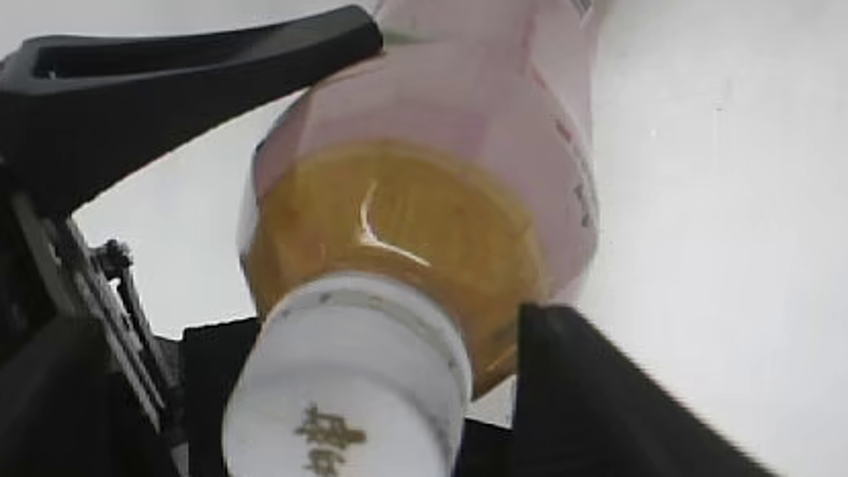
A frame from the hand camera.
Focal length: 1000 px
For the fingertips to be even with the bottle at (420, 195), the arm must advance 4.5 cm.
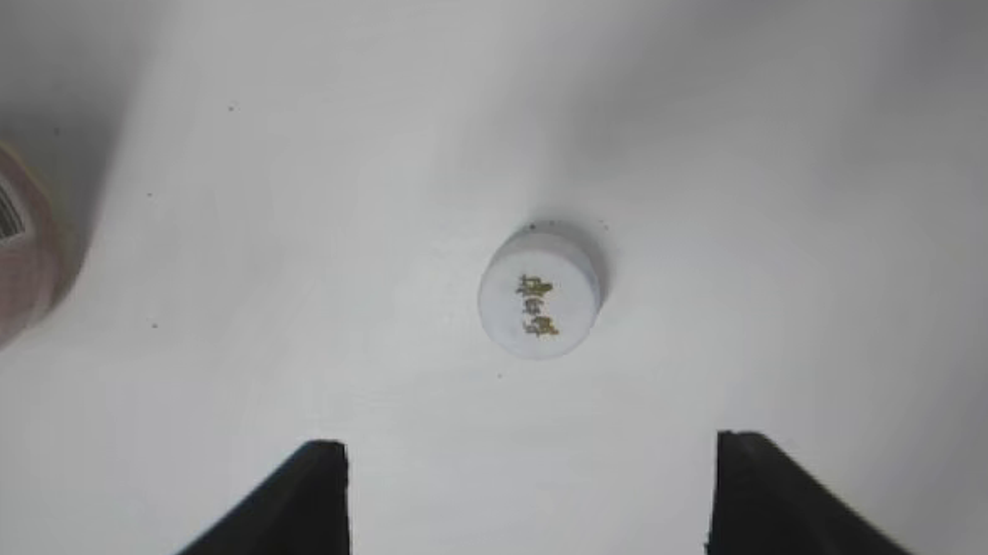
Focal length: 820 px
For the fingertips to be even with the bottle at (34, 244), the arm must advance 9.7 cm.
